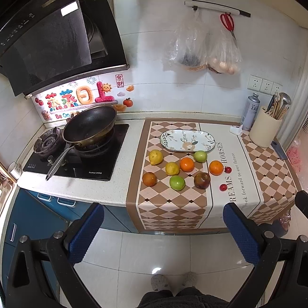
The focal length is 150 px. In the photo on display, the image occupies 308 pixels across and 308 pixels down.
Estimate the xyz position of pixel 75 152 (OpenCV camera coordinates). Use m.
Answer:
(-0.441, -0.014, 0.733)

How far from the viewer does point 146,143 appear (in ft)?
2.43

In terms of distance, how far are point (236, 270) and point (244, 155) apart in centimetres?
101.0

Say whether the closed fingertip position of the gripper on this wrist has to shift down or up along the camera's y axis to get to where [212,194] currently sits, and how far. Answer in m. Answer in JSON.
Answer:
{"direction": "down", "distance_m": 0.116}

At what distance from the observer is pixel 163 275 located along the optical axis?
84.3 centimetres

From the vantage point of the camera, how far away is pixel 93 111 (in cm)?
76.8

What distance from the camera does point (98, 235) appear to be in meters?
1.11

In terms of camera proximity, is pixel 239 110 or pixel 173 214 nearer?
pixel 173 214

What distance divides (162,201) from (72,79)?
2.499 feet

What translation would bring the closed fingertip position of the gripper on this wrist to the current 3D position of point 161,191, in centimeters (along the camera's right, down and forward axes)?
(2.1, 10.2, 41.9)

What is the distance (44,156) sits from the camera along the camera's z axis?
2.411 feet

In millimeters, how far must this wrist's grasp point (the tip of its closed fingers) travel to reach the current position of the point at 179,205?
410

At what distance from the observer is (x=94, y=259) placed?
950 millimetres

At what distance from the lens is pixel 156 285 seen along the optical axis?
2.426ft

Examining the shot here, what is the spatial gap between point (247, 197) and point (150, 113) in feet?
2.31

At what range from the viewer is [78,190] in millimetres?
570

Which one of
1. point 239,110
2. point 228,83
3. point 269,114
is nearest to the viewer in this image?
point 269,114

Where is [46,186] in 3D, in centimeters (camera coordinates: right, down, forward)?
(-56.2, 15.9, 59.1)

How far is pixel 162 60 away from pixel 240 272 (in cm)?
163.4

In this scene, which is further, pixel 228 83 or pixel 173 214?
pixel 228 83

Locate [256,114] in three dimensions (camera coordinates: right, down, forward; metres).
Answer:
(0.625, -0.253, 0.706)

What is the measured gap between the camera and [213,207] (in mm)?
490

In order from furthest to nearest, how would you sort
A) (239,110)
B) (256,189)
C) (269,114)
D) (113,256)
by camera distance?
(113,256), (239,110), (269,114), (256,189)

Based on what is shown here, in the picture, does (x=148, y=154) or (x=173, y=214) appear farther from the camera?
(x=148, y=154)

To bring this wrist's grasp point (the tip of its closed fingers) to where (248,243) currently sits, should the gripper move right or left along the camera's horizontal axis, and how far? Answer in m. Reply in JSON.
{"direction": "right", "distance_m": 0.050}

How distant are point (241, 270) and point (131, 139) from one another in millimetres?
1369

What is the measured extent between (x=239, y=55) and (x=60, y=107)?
114.7cm
